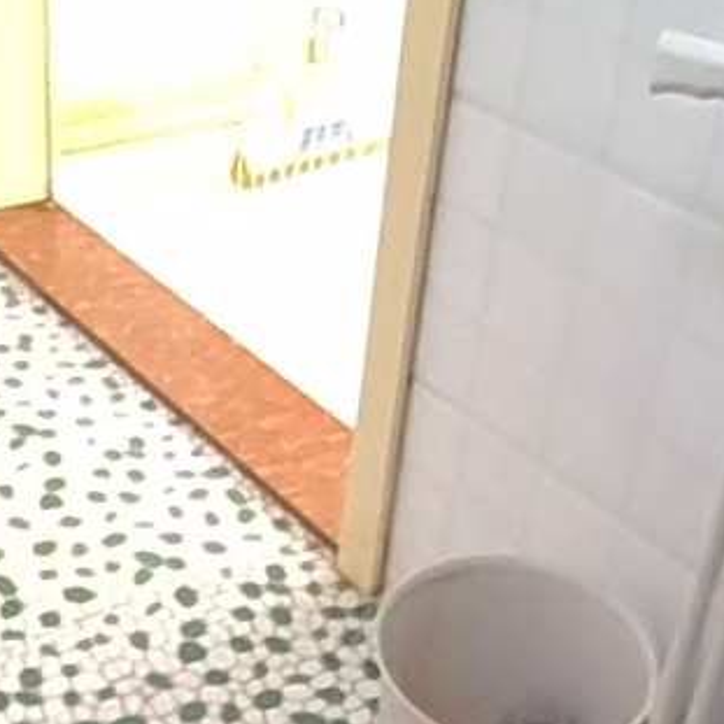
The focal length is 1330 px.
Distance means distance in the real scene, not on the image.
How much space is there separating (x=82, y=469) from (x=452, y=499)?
0.498 m

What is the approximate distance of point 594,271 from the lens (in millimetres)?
1095

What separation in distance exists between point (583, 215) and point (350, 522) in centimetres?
49.7

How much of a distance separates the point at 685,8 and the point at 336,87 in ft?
4.410

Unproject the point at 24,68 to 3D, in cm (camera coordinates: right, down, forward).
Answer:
(-50.5, -43.9, 200.7)

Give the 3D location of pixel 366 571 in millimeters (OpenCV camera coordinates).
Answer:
(5, 227, 1437)

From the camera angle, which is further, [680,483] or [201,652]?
[201,652]

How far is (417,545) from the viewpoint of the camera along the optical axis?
1375 millimetres

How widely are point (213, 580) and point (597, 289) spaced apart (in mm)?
574

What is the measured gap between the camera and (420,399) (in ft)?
4.274

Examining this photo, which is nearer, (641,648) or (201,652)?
(641,648)

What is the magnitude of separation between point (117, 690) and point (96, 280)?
0.815 m

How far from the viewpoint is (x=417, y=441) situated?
1326mm

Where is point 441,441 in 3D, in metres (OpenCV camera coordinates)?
(0.078, 0.078, 1.303)

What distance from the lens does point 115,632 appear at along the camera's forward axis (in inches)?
53.64

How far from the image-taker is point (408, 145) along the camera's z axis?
1202 mm

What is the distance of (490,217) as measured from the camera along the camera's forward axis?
1.173m

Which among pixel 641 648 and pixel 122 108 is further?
pixel 122 108

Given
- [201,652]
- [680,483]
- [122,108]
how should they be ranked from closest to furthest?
[680,483] → [201,652] → [122,108]

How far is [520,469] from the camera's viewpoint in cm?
123.0

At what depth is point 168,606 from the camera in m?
1.403

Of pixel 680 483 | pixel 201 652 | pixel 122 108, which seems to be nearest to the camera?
pixel 680 483

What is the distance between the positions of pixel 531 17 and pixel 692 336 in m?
0.290
